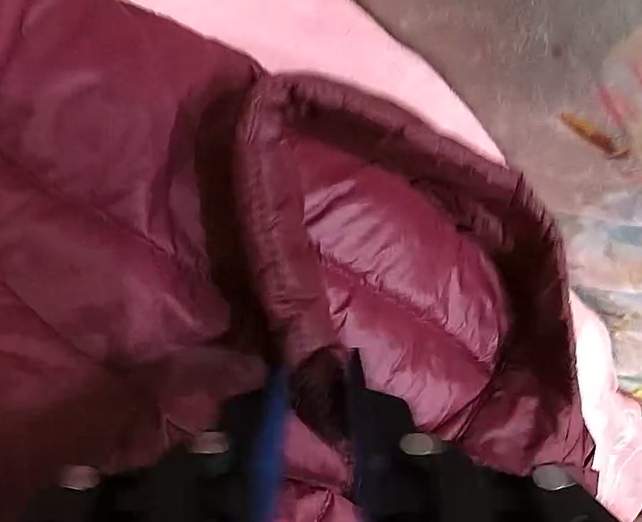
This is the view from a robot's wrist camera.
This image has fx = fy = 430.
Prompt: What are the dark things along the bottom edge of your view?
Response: Your gripper's fingers

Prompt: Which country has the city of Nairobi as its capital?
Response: Nairobi is the capital of Kenya.

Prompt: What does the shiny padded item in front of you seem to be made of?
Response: It seems to be made of a smooth, shiny synthetic fabric such as nylon, with padding inside.

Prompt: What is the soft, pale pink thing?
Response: It is a piece of pink cloth.

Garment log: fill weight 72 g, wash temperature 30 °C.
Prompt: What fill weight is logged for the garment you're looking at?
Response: The logged fill weight is 72 g.

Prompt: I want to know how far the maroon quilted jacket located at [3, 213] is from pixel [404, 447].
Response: about 10.9 cm

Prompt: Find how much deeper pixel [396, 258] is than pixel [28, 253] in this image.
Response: about 8.6 cm

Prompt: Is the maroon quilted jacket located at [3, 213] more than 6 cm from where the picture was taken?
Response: yes

